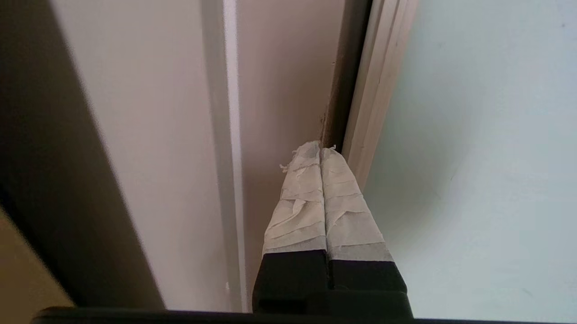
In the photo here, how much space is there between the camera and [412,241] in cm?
20.9

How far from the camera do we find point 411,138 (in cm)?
17.0

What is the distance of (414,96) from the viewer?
0.522 ft

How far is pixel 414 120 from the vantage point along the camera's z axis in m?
0.164

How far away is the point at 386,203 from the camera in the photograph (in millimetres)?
197

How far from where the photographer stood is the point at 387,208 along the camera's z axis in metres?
0.198
